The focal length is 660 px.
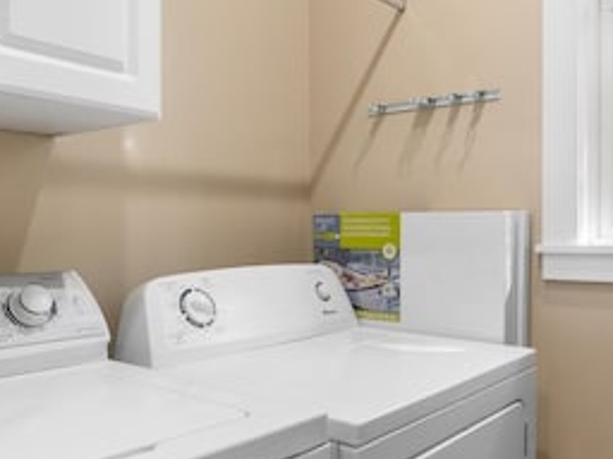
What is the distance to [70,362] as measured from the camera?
130 centimetres

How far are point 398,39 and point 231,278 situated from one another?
930 millimetres

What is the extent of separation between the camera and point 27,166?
1.50 meters

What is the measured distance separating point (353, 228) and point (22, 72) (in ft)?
3.69

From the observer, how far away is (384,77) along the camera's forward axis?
2.06 metres

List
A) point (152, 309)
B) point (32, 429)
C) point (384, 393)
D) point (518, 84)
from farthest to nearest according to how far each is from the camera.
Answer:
point (518, 84), point (152, 309), point (384, 393), point (32, 429)

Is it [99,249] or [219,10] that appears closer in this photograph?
[99,249]

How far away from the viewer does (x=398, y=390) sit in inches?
46.4

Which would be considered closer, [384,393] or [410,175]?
[384,393]

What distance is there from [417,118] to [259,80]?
0.50m

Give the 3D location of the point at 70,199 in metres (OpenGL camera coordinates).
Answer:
(-0.56, 0.07, -1.58)

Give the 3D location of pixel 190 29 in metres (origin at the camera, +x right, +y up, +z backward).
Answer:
(-0.32, 0.55, -1.85)

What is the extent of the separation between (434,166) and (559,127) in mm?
373

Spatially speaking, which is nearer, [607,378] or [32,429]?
[32,429]

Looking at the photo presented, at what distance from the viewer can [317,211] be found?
2253 millimetres

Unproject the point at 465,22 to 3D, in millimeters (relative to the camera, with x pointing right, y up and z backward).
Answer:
(453, 587, -1895)

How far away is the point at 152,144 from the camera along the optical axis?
1.76 metres

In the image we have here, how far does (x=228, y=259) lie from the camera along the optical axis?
6.44 ft

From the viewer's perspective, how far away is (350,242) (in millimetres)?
2005

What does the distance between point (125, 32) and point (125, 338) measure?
2.14 feet

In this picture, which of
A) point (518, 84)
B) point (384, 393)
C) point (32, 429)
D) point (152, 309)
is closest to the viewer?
point (32, 429)

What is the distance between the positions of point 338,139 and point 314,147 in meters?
0.10

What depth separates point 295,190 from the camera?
2213mm
